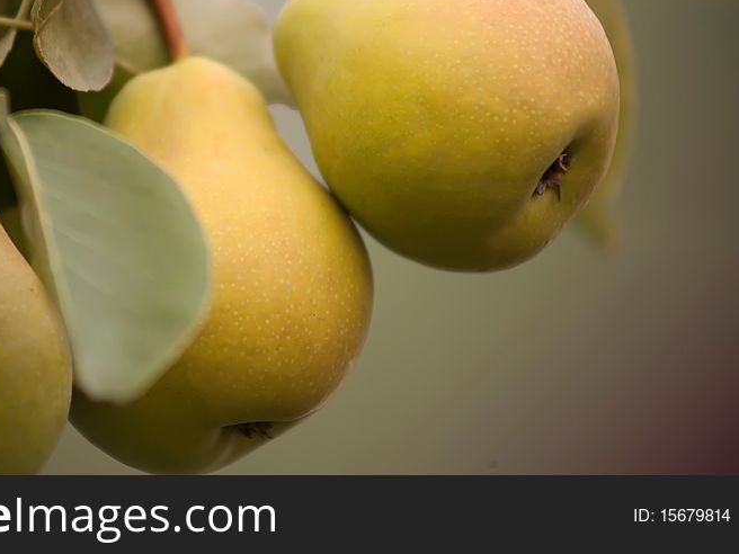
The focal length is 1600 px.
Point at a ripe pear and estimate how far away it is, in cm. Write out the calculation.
Pixel: (254, 277)
Opposite edges: (233, 459), (237, 74)
Apparent size = sqrt((237 - 233)**2 + (459 - 74)**2) = 385 px
Real size ~ 7.9 cm
Distance = focal length * real size / apparent size = 1600 * 7.9 / 385 = 32.8 cm
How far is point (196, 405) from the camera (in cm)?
32.1
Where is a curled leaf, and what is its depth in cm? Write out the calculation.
Pixel: (108, 248)
Opposite edges: (50, 110), (160, 374)
Apparent size = sqrt((160 - 50)**2 + (374 - 110)**2) = 286 px
Real size ~ 4.9 cm
Distance = focal length * real size / apparent size = 1600 * 4.9 / 286 = 27.4 cm
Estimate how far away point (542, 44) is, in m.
0.33
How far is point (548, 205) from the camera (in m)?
0.34
